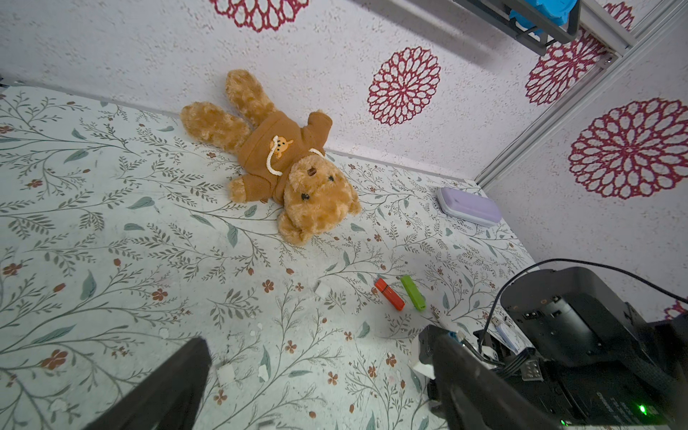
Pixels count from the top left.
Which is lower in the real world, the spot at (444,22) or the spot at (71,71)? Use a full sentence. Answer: Of the spot at (444,22) and the spot at (71,71), the spot at (71,71) is lower.
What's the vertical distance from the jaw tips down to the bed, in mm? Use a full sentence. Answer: The tool tip's height over the bed is 230 millimetres.
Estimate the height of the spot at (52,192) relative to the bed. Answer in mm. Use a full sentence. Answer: Relative to the bed, the height of the spot at (52,192) is 0 millimetres.
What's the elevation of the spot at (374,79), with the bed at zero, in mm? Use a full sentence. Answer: The spot at (374,79) is 163 millimetres above the bed.
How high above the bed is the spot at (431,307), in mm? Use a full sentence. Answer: Relative to the bed, the height of the spot at (431,307) is 0 millimetres.
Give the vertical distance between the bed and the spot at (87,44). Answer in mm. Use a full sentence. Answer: The spot at (87,44) is 75 millimetres above the bed.
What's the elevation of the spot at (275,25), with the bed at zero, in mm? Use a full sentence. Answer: Measured up from the bed, the spot at (275,25) is at 188 millimetres.
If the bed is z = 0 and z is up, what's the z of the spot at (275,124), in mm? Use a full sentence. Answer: Relative to the bed, the height of the spot at (275,124) is 96 millimetres.
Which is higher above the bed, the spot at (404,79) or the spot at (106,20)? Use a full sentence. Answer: Of the spot at (404,79) and the spot at (106,20), the spot at (404,79) is higher.
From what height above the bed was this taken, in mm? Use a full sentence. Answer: The camera is 328 millimetres above the bed.
